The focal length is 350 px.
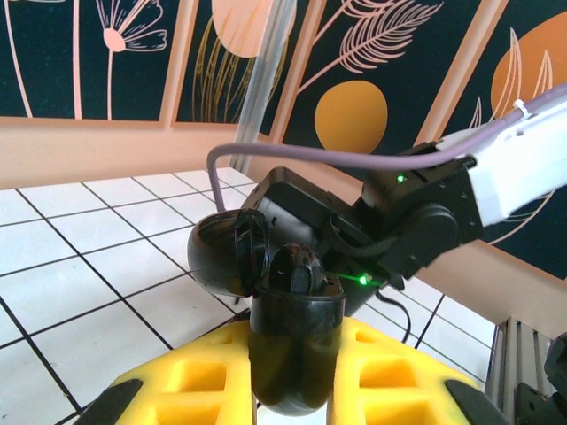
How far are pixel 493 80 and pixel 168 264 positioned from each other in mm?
650

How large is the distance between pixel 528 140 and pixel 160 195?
23.67 inches

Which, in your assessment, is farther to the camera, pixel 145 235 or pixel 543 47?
pixel 543 47

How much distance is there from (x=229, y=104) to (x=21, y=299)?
62.9 cm

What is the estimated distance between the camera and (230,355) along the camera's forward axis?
72 millimetres

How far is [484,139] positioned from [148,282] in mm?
406

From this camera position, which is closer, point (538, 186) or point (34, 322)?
point (538, 186)

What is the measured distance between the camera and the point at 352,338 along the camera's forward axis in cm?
7.8

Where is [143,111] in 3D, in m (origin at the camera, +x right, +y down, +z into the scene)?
(-0.268, -0.201, 0.679)

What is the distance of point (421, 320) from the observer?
1.881 ft

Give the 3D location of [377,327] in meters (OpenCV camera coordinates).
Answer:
(0.143, 0.168, 0.522)

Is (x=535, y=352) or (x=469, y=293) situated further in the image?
(x=469, y=293)

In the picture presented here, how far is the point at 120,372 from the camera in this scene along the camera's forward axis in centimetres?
33.4

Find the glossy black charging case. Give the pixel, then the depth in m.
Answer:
(297,354), 0.070 m

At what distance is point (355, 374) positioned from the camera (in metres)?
0.065

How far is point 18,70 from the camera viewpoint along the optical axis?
0.488 meters

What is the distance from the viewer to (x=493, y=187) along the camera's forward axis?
0.749 feet

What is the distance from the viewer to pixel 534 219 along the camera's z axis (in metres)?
0.636
